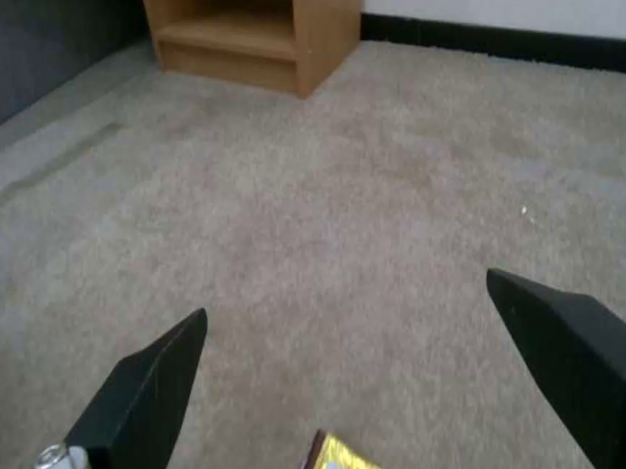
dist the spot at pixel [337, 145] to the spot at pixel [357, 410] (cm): 35
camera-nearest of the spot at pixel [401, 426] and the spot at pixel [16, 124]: spot at pixel [401, 426]
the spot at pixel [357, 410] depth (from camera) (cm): 29
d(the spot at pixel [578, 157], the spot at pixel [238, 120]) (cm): 55
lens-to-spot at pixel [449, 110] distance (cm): 62
